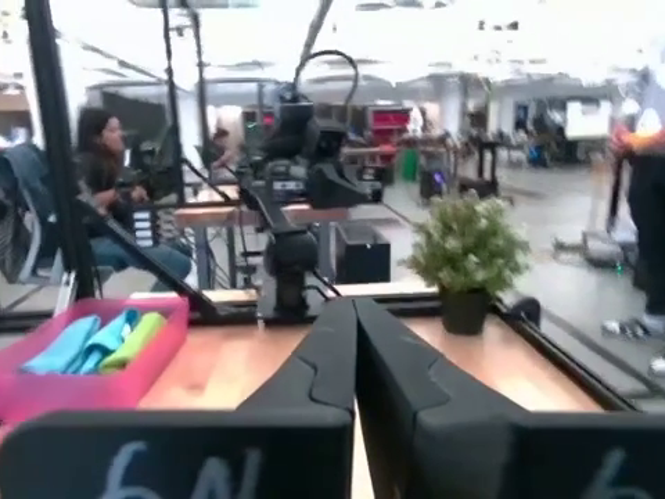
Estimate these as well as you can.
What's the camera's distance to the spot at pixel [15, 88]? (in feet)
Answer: 14.2 ft
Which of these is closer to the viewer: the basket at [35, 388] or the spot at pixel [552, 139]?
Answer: the basket at [35, 388]
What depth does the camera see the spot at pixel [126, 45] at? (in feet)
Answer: 11.2 ft
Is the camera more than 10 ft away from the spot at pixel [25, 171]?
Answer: no
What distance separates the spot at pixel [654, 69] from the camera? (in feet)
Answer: 7.0 ft
